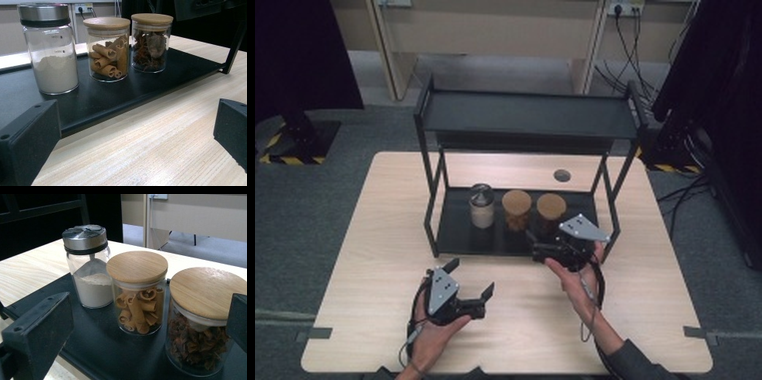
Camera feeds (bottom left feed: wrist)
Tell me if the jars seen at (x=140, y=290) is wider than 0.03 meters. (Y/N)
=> Y.
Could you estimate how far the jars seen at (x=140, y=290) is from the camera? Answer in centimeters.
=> Roughly 17.0 centimeters.
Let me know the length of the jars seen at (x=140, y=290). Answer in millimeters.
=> Roughly 101 millimeters.
